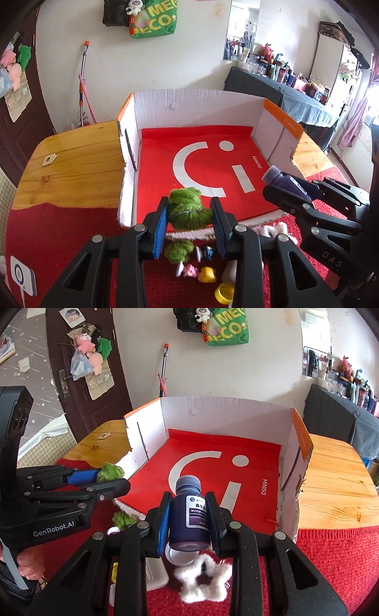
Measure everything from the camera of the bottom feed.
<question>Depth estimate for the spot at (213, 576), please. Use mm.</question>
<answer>126</answer>
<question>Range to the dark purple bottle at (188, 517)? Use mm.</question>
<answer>89</answer>
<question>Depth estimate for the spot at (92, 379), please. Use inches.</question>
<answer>39.0</answer>
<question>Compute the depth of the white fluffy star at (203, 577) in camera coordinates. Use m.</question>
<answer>0.127</answer>
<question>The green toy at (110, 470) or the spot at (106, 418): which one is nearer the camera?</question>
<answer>green toy at (110, 470)</answer>
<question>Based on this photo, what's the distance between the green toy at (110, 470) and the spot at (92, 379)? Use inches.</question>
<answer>54.5</answer>
